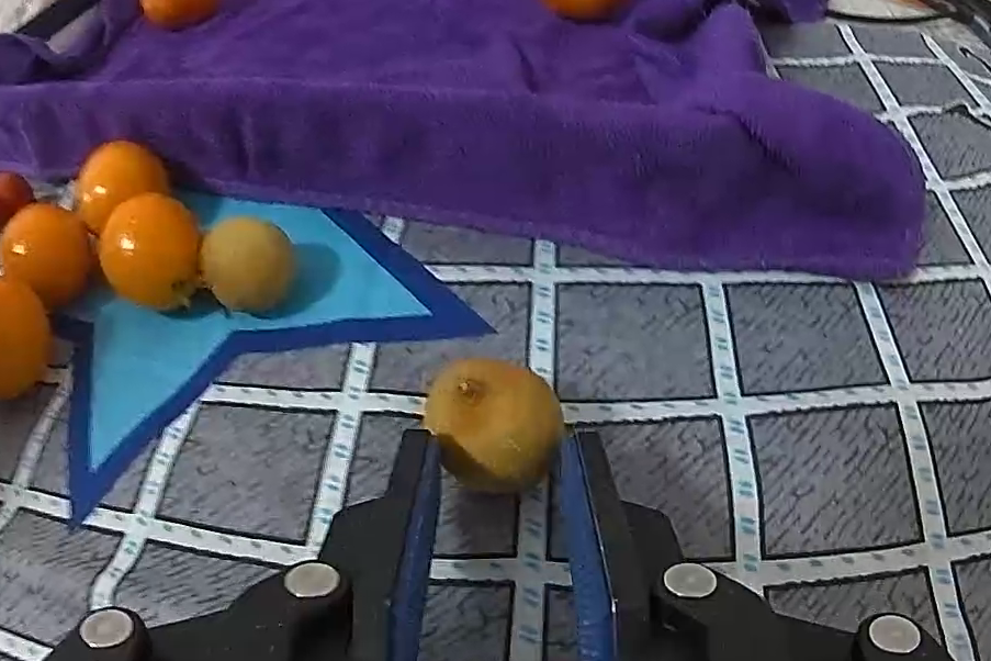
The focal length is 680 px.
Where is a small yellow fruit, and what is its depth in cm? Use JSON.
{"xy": [496, 425], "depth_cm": 11.8}
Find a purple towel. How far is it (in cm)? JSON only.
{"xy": [447, 104], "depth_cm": 16.5}
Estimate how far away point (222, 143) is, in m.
0.19
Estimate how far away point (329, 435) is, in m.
0.14
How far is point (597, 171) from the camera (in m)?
0.16
